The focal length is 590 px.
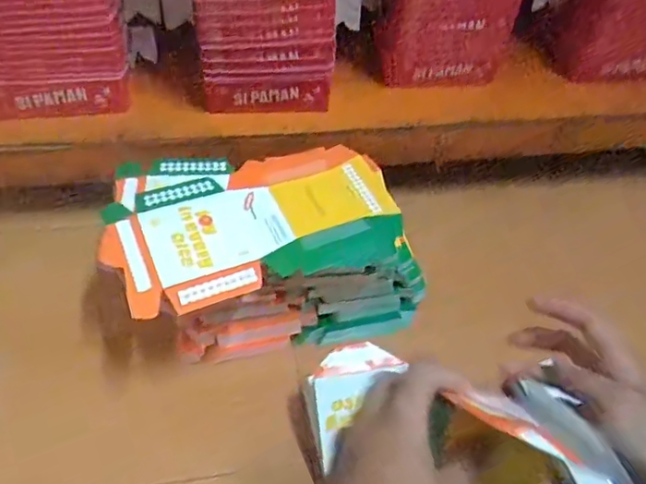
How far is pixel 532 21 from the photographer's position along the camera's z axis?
102.2 centimetres

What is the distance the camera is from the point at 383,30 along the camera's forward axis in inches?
34.95

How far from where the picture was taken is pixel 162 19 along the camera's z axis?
0.867m

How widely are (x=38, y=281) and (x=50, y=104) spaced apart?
0.263 meters

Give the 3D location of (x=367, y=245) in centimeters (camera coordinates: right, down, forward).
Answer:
(5.3, 0.4, 69.4)

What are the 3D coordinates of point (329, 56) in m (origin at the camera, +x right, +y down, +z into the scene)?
(0.010, -0.257, 0.817)

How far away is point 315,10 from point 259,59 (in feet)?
0.341

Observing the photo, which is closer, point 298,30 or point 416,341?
point 298,30

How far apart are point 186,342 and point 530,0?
0.793 metres

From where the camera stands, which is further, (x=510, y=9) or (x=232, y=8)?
(x=510, y=9)

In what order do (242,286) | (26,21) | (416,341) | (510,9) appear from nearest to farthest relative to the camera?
(242,286) < (26,21) < (510,9) < (416,341)

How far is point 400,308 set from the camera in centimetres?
80.6

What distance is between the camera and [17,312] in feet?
2.867

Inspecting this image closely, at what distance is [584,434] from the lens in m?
0.382

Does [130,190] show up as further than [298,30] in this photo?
No

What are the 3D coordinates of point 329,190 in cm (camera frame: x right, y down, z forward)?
(0.9, -6.4, 73.4)

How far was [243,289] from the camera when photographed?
2.105 ft

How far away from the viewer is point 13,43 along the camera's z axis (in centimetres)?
73.2

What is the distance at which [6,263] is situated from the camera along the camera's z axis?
0.869 m

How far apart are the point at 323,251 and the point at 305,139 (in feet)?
0.641

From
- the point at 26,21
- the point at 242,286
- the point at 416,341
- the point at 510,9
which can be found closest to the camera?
the point at 242,286

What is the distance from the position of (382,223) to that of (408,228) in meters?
0.310

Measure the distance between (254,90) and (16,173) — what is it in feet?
1.212
